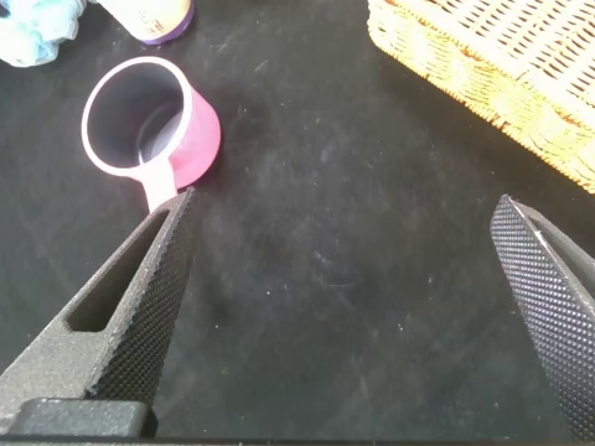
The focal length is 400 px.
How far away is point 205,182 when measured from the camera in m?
0.32

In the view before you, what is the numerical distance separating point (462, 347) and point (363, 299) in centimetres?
6.7

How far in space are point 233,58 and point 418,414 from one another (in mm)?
298

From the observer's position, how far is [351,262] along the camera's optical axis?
0.891 ft

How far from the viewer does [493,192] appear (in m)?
0.25

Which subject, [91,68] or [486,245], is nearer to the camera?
[486,245]

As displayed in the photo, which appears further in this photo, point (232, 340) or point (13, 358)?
point (13, 358)

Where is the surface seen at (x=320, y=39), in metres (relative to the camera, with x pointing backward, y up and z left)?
(-0.315, 0.144, -0.018)

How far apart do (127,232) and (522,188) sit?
11.62 inches

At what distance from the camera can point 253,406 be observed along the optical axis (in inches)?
10.72

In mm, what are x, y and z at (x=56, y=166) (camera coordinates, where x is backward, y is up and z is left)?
(-371, 51, 217)

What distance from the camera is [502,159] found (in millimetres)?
254

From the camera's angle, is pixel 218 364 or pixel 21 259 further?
pixel 21 259

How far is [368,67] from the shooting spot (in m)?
0.30

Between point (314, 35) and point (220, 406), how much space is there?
0.29 m

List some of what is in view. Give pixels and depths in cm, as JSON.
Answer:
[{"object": "saucepan", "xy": [145, 117], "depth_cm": 34.9}]

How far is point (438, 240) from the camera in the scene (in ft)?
0.84

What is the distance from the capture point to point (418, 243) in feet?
0.85
